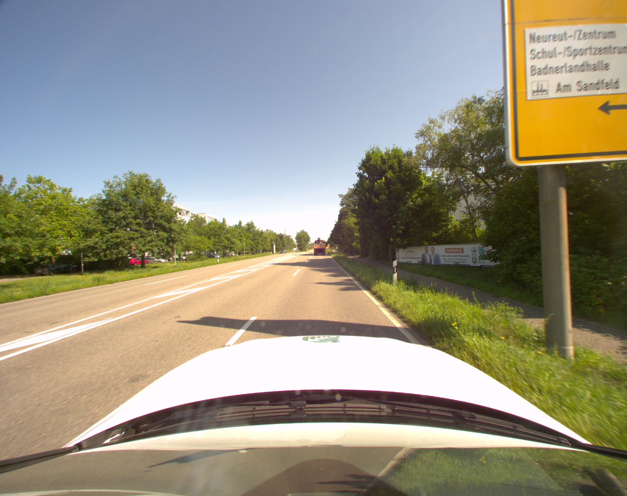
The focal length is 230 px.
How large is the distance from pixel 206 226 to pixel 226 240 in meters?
11.7

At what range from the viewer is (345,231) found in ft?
149

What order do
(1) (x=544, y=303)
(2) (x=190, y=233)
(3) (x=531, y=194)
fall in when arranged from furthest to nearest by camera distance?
(2) (x=190, y=233) → (3) (x=531, y=194) → (1) (x=544, y=303)

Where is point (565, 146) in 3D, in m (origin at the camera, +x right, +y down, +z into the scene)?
(3.12, -1.24, 2.95)

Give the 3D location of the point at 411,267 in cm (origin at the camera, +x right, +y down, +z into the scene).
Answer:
(621, 135, 1563)

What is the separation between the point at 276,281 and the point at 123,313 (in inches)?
224

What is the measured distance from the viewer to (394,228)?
1848cm

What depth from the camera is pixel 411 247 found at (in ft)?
64.1

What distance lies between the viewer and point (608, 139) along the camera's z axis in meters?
2.96

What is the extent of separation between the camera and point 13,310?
7.47 meters

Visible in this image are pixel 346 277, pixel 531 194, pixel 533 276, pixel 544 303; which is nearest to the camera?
pixel 544 303

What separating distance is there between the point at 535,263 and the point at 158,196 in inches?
1342

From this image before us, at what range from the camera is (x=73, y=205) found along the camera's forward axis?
110ft

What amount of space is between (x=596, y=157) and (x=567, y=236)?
4652 millimetres

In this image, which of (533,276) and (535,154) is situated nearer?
(535,154)

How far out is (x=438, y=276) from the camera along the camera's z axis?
1144cm

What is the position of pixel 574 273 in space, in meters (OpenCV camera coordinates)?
(5.99, 0.62, 5.48)

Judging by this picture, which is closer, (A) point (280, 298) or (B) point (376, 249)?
(A) point (280, 298)

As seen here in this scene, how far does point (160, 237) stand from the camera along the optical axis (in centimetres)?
2745

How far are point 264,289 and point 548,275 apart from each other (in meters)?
8.35

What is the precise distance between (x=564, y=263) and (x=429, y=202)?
42.2 ft

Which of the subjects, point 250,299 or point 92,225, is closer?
point 250,299

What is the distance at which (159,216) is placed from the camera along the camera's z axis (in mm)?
29561
